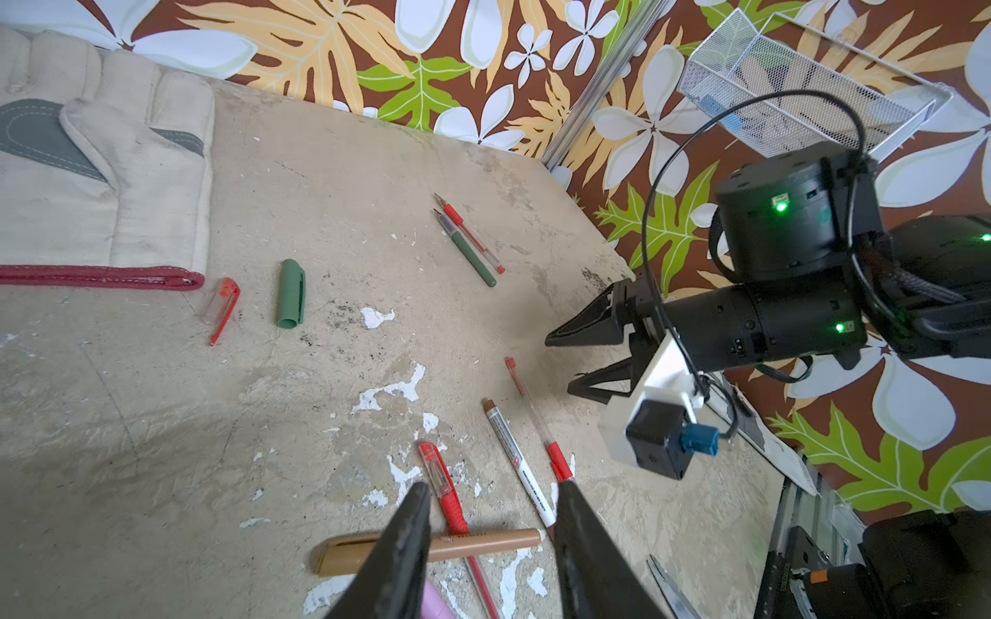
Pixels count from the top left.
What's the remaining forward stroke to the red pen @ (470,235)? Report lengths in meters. 0.378 m
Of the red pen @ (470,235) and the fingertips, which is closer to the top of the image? the red pen @ (470,235)
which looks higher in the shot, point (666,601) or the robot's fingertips the robot's fingertips
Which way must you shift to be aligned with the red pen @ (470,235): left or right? left
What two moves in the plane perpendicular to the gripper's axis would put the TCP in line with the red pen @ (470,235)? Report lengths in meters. 0.029 m to the left / 0.039 m down
